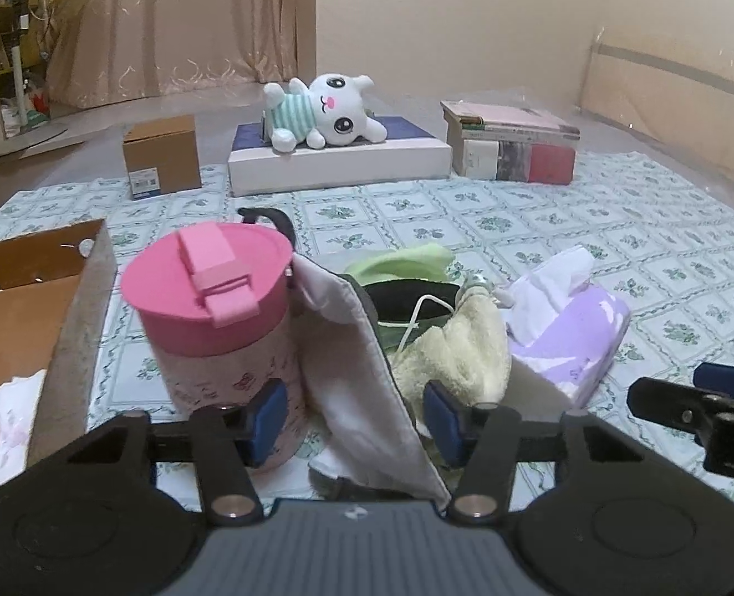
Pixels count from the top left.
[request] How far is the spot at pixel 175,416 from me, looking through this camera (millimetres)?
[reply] 271mm
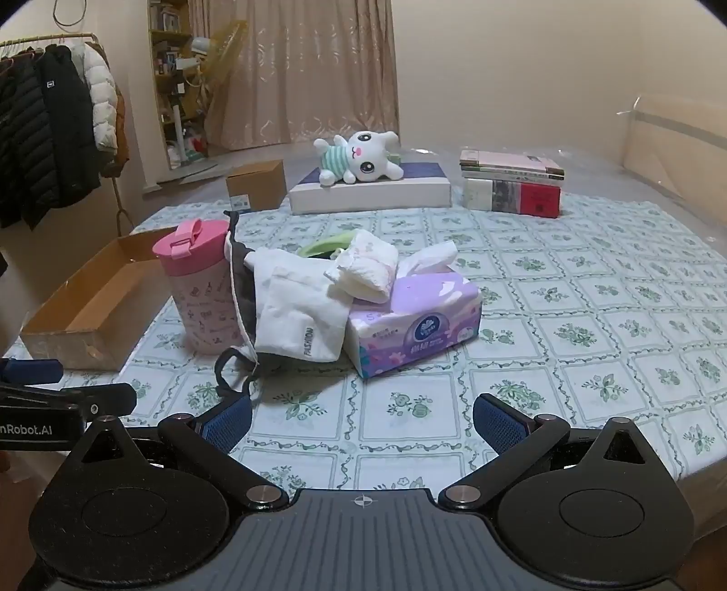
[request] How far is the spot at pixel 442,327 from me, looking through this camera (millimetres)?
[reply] 319mm
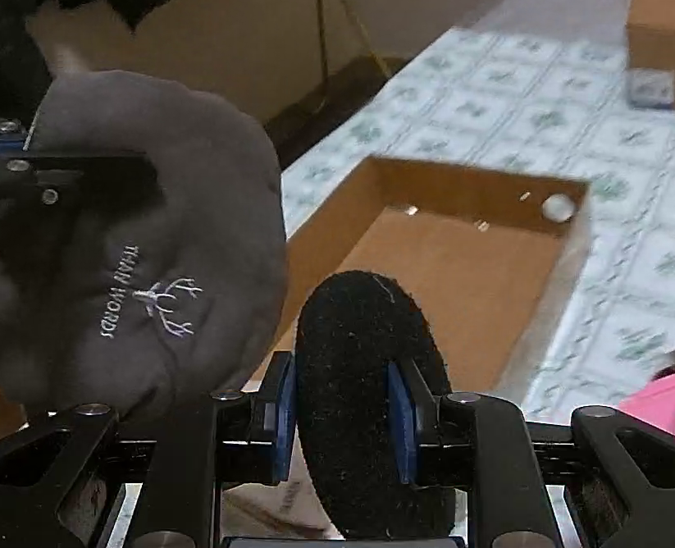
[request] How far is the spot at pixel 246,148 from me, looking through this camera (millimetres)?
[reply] 228mm
